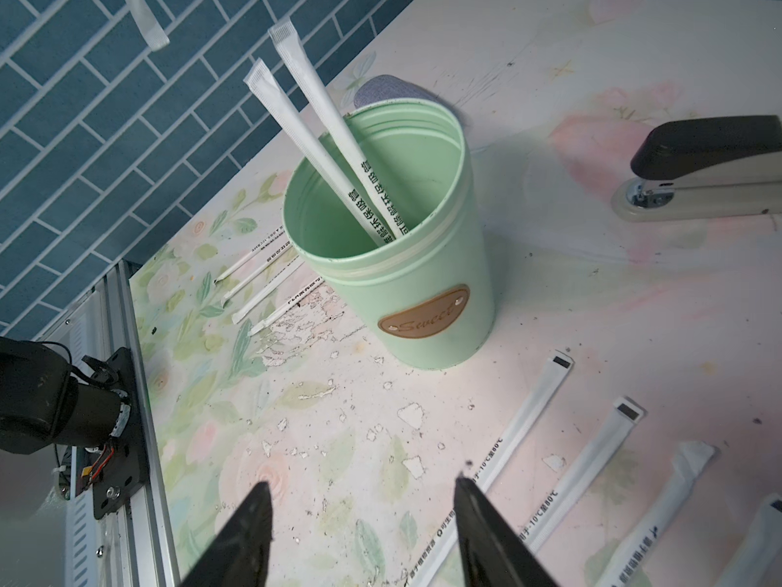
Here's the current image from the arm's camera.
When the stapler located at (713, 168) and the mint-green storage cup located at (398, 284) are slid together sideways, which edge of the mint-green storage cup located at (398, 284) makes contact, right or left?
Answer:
Right.
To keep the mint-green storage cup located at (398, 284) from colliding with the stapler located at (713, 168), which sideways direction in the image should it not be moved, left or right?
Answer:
Right.
